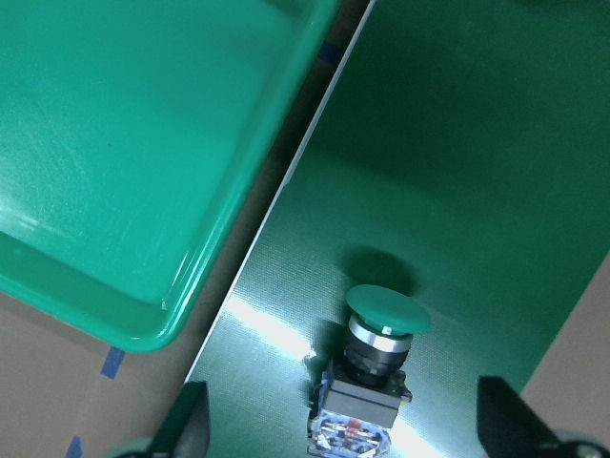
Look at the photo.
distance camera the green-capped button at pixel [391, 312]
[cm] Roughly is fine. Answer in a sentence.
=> The camera is separated from the green-capped button at pixel [391, 312] by 19 centimetres.
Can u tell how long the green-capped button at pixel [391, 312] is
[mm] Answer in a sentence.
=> The longest side of the green-capped button at pixel [391, 312] is approximately 38 millimetres.
